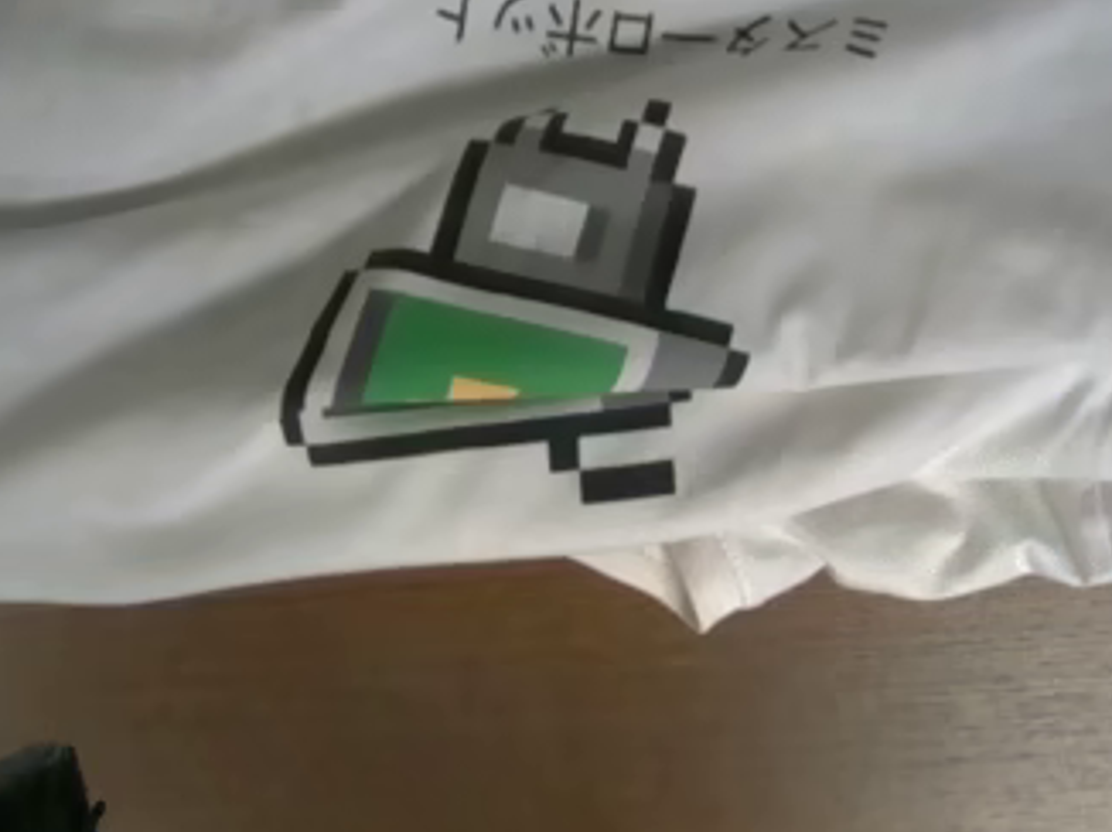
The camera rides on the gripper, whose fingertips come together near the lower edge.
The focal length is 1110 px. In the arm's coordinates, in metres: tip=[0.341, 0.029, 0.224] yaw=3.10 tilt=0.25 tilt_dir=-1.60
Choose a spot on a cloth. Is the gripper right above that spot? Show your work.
Cloth: at (970, 182)
Spot straight below the gripper: (613, 404)
Offset right in the picture ≈ 0.090 m
Offset up in the picture ≈ 0.058 m
Picture right, in the arm's axes = (cos(yaw), sin(yaw)) = (cos(3.10), sin(3.10)) = (-0.999, 0.042)
Picture up, in the arm's axes = (-sin(yaw), cos(yaw)) = (-0.042, -0.999)
Move = offset right * picture right + offset up * picture up = 0.090 * (-0.999, 0.042) + 0.058 * (-0.042, -0.999) = (-0.092, -0.054) m
Goal = tip + move = (0.341, 0.029) + (-0.092, -0.054) = (0.249, -0.025) m
Distance to move = sqrt((-0.092)^2 + (-0.054)^2) = 0.107 m
Lined up (within 0.02 m)? 0.107 >= 0.02, so no
